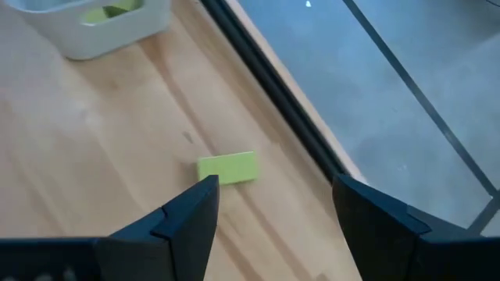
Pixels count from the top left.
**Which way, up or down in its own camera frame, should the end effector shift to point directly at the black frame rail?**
Up.

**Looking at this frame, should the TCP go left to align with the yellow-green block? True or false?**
True.

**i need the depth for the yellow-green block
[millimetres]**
Around 261 mm.

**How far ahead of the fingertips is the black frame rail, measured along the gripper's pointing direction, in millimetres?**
Around 216 mm.

